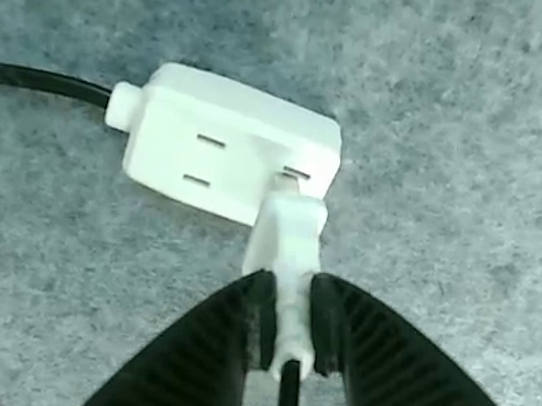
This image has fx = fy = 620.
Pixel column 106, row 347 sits 8.2in from the camera.
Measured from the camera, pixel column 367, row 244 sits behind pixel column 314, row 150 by 1.2in.
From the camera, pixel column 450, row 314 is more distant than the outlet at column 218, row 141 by 1.6in.
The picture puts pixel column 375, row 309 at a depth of 4.4in.
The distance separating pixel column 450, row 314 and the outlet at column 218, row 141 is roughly 3.6in.
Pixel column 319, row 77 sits 6.0in from the camera.
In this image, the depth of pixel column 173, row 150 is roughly 5.9in.
